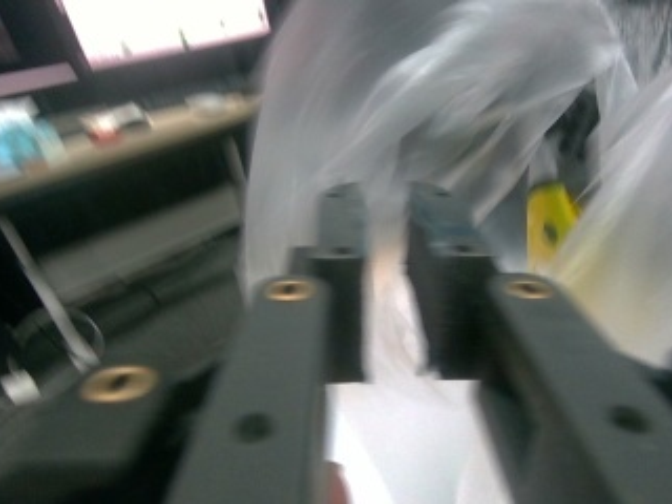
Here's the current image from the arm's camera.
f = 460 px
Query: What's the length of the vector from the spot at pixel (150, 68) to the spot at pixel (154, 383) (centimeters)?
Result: approx. 161.4 cm
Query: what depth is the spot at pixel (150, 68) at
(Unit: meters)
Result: approx. 1.457 m
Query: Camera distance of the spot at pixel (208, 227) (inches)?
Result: approx. 72.4 in
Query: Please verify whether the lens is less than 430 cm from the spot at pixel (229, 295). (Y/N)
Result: Y
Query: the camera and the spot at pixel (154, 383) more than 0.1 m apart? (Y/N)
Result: N
